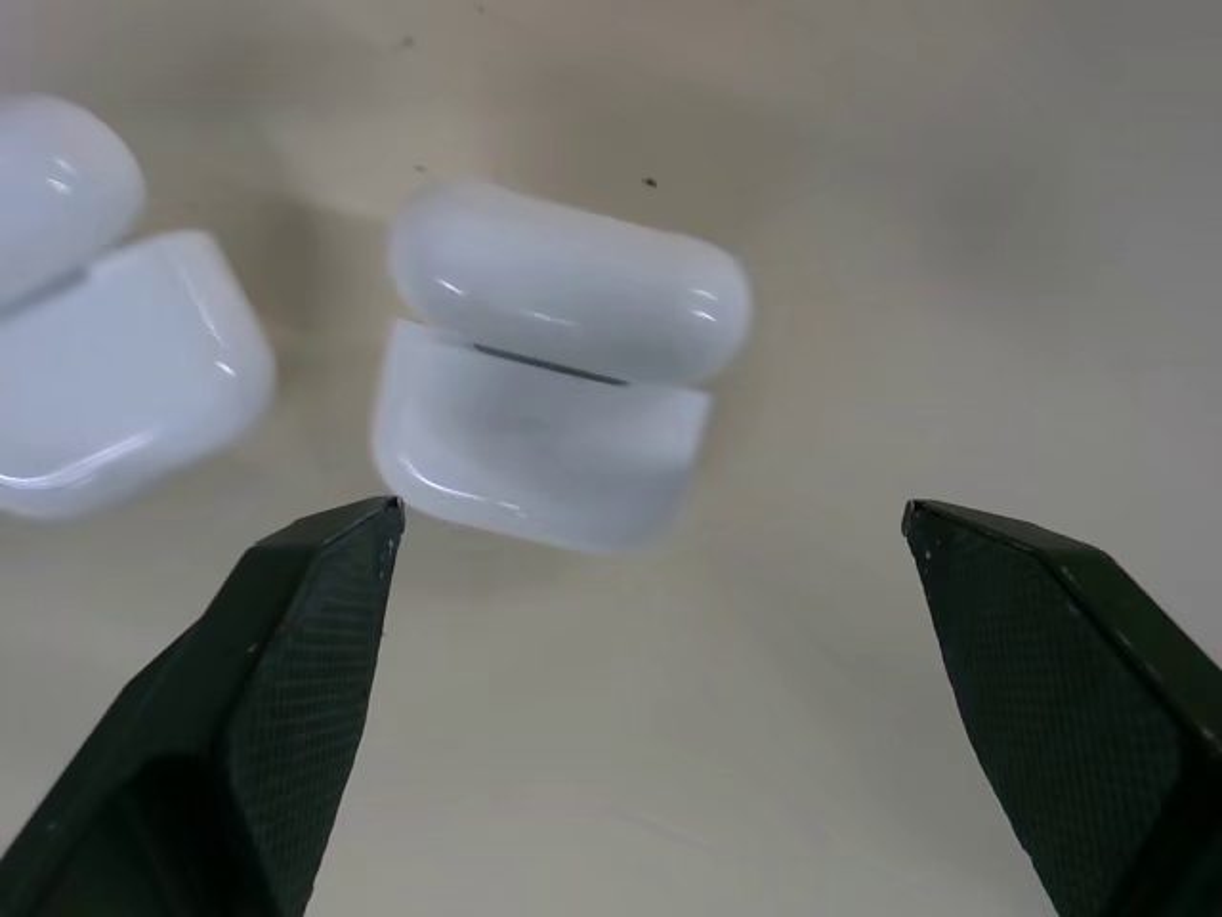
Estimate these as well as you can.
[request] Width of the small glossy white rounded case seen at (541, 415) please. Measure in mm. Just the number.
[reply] 48
